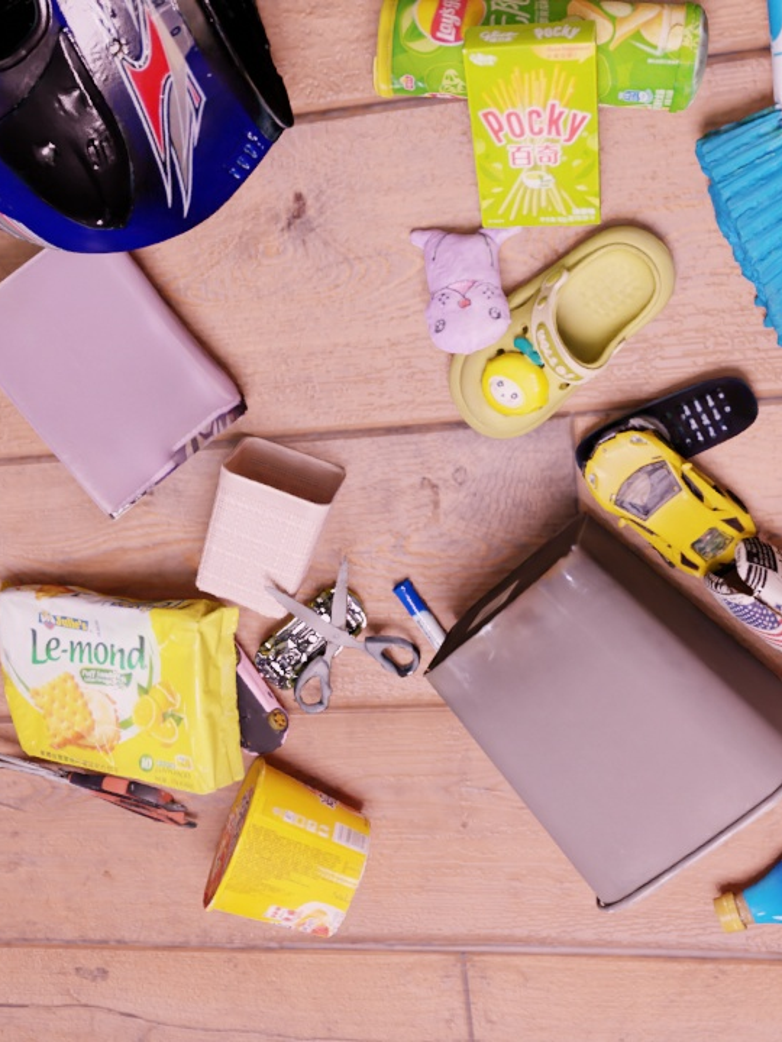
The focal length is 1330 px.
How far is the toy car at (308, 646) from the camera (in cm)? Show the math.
Opposite edges: (262, 675), (359, 596)
Actual size ≈ 10.5 cm
Apparent size = √((359 - 262)² + (675 - 596)²) = 125 px
Distance = focal length · actual size / apparent size = 1330 · 10.5 / 125 = 111.7 cm
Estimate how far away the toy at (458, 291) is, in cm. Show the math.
Opposite edges: (463, 232), (463, 354)
Actual size ≈ 8.9 cm
Apparent size = 354 - 232 = 122 px
Distance = focal length · actual size / apparent size = 1330 · 8.9 / 122 = 97.0 cm
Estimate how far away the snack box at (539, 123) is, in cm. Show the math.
Opposite edges: (528, 24), (536, 226)
Actual size ≈ 13.8 cm
Apparent size = √((536 - 528)² + (226 - 24)²) = 202 px
Distance = focal length · actual size / apparent size = 1330 · 13.8 / 202 = 90.9 cm
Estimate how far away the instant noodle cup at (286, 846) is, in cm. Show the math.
Opposite edges: (266, 757), (211, 911)
Actual size ≈ 14.0 cm
Apparent size = √((266 - 211)² + (911 - 757)²) = 164 px
Distance = focal length · actual size / apparent size = 1330 · 14.0 / 164 = 113.5 cm
